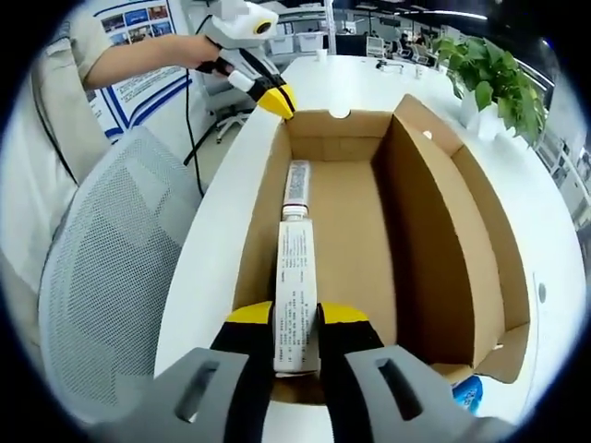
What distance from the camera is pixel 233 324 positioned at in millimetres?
82

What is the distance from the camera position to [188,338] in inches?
6.47

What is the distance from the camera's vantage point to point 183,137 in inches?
60.82

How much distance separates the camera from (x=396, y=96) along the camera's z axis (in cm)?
46.4

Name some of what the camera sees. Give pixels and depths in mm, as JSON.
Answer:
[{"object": "carton", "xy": [295, 293], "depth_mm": 119}, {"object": "open box", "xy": [443, 240], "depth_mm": 123}]

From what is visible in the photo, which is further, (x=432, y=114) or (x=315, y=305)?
(x=432, y=114)

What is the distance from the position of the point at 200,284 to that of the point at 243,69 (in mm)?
264

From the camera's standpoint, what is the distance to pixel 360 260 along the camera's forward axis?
19.7 centimetres

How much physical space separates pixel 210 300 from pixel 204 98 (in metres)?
2.202

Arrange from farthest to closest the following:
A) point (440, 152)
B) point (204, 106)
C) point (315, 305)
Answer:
point (204, 106), point (440, 152), point (315, 305)

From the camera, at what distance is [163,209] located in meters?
0.236

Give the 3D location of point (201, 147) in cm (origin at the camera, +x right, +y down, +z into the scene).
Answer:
(-103.4, -77.7, 185.0)

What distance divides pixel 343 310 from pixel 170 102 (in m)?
1.963

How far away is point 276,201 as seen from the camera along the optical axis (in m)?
0.203

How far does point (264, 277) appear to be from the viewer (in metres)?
0.155

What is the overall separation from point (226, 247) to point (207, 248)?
0.095 ft

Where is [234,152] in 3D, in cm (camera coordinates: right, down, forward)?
(-12.1, -12.7, 35.0)

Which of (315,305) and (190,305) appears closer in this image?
(315,305)
